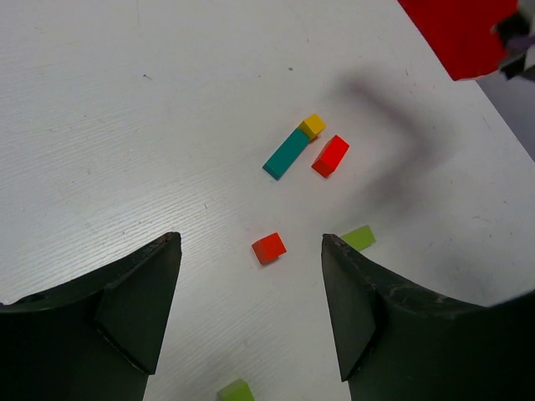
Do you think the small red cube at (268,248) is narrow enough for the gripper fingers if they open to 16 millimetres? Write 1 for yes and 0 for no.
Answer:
0
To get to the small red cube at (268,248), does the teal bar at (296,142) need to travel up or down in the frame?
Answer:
Down
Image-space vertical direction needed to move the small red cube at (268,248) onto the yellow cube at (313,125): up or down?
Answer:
Up
